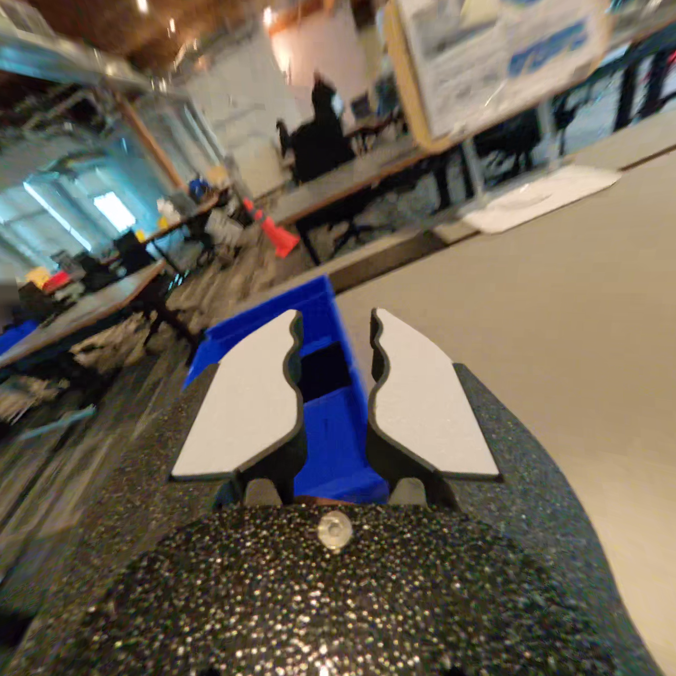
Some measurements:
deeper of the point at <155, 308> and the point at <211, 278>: point at <211, 278>
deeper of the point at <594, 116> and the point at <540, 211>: point at <594, 116>
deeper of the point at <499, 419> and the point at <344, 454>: point at <344, 454>
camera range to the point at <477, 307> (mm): 394
